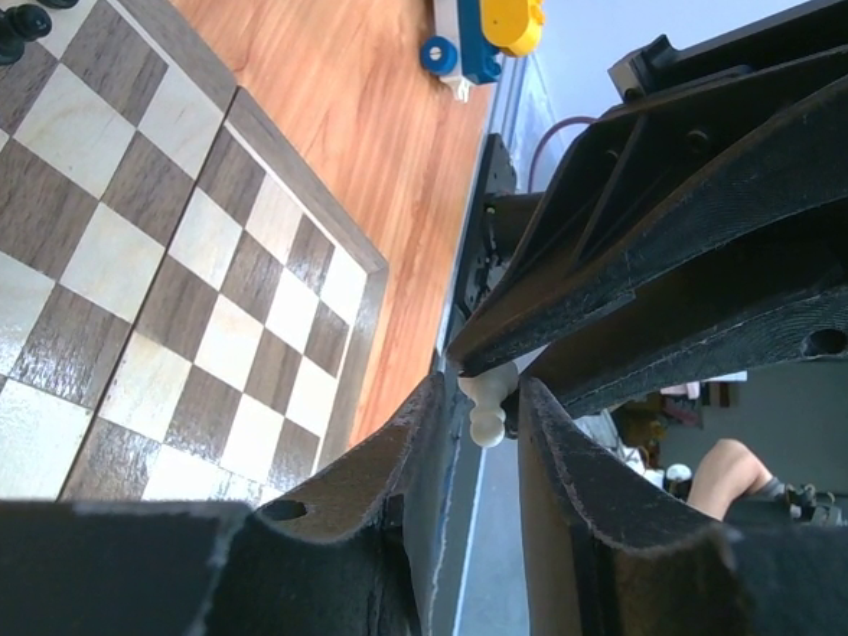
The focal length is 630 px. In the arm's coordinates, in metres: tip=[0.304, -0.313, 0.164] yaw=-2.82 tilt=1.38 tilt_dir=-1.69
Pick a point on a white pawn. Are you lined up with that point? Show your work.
White pawn: pixel (486, 388)
Spot straight below the gripper: (110, 394)
Offset right in the picture ≈ 0.005 m
Offset up in the picture ≈ -0.001 m
Picture right, in the arm's axes = (cos(yaw), sin(yaw)) = (cos(-2.82), sin(-2.82)) = (-0.949, -0.316)
Picture up, in the arm's axes = (-sin(yaw), cos(yaw)) = (0.316, -0.949)
Move = offset right · picture right + offset up · picture up = 0.005 · (-0.949, -0.316) + (-0.001) · (0.316, -0.949) = (-0.005, -0.001) m
New position = tip + move = (0.304, -0.313) + (-0.005, -0.001) = (0.299, -0.314) m
Distance to move = √((-0.005)² + (-0.001)²) = 0.005 m
Lined up (within 0.02 m)? 0.005 < 0.02, so yes
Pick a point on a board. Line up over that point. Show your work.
Board: pixel (126, 292)
Spot straight below the gripper: (110, 394)
Offset right in the picture ≈ 0.000 m
Offset up in the picture ≈ 0.034 m
Picture right, in the arm's axes = (cos(yaw), sin(yaw)) = (cos(-2.82), sin(-2.82)) = (-0.949, -0.316)
Picture up, in the arm's axes = (-sin(yaw), cos(yaw)) = (0.316, -0.949)
Move = offset right · picture right + offset up · picture up = 0.000 · (-0.949, -0.316) + 0.034 · (0.316, -0.949) = (0.011, -0.032) m
New position = tip + move = (0.304, -0.313) + (0.011, -0.032) = (0.315, -0.345) m
Distance to move = √(0.011² + (-0.032)²) = 0.034 m
Lined up already (within 0.02 m)? 0.034 ≥ 0.02, so no
